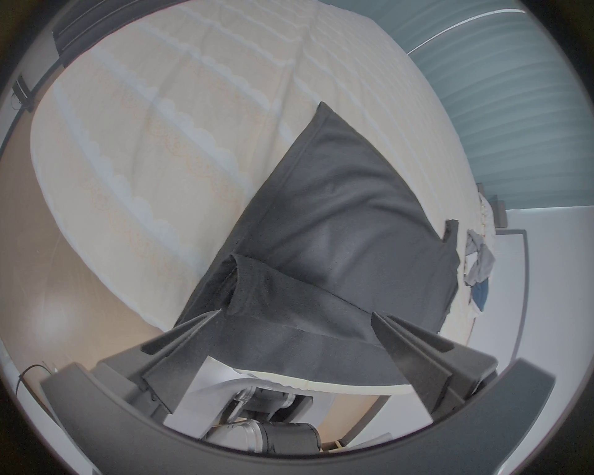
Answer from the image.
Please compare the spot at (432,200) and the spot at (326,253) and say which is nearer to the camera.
spot at (326,253)
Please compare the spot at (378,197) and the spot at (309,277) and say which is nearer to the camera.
spot at (309,277)
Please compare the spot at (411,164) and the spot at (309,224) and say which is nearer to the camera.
spot at (309,224)
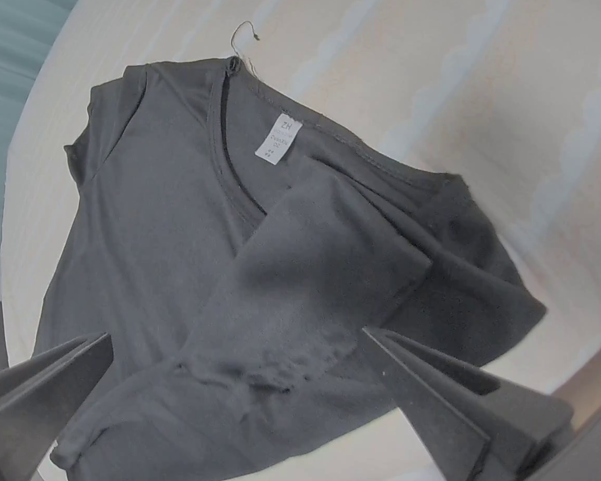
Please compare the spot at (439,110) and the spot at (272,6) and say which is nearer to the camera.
spot at (439,110)
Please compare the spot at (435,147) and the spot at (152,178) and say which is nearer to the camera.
spot at (435,147)
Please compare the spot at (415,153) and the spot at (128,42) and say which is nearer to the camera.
spot at (415,153)
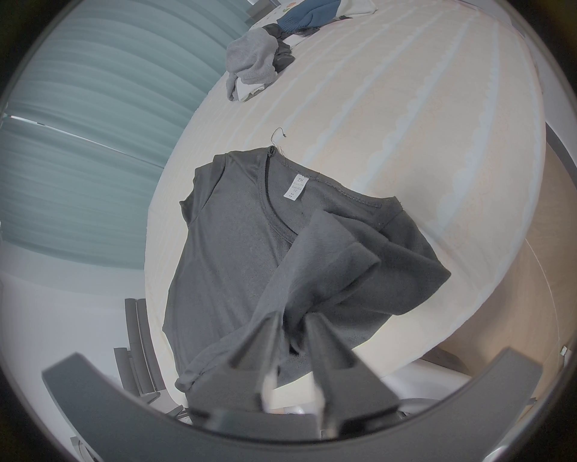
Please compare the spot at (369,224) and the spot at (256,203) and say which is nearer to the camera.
spot at (369,224)
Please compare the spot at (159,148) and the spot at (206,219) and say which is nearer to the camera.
spot at (206,219)
